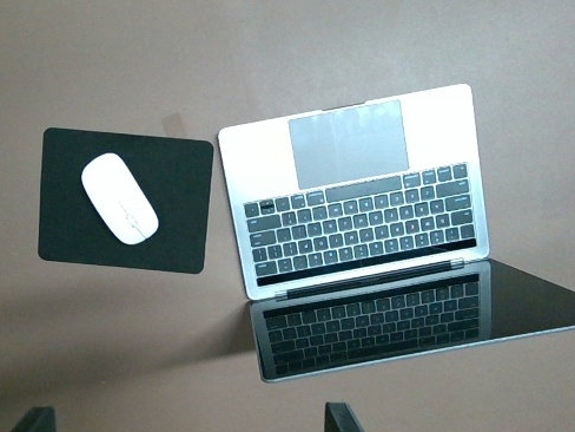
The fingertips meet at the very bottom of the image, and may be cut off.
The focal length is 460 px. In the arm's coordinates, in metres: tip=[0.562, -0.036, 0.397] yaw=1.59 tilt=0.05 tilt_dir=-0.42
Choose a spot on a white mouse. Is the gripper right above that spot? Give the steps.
White mouse: pixel (114, 192)
Where the gripper would land: (220, 250)
Gap right in the image ≈ -0.122 m
Gap up in the image ≈ 0.073 m
Image right, in the arm's axes = (cos(yaw), sin(yaw)) = (cos(1.59), sin(1.59)) = (-0.019, 1.000)
Image up, in the arm's axes = (-sin(yaw), cos(yaw)) = (-1.000, -0.019)
Move = gap right * image right + gap up * image up = -0.122 * (-0.019, 1.000) + 0.073 * (-1.000, -0.019) = (-0.071, -0.123) m
New position = tip + move = (0.562, -0.036) + (-0.071, -0.123) = (0.491, -0.159) m
Length of the move = sqrt((-0.071)^2 + (-0.123)^2) = 0.142 m
Lined up (within 0.02 m)? 0.142 >= 0.02, so no
